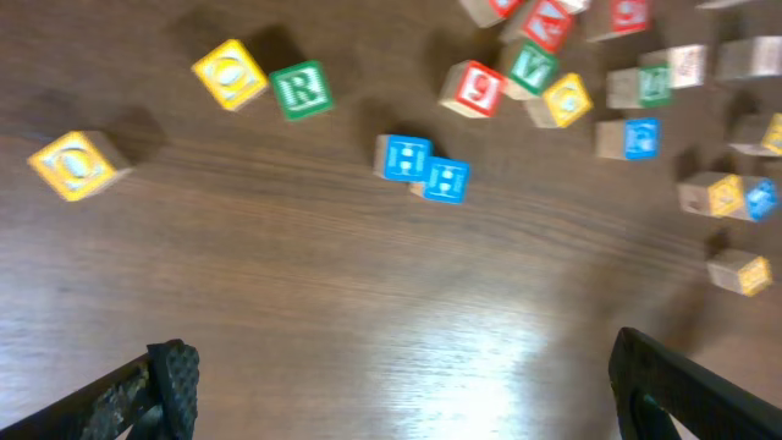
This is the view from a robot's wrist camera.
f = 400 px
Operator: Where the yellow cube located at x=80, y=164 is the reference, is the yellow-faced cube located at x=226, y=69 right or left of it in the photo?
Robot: Right
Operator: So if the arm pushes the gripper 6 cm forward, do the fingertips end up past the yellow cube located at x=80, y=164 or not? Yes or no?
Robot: No
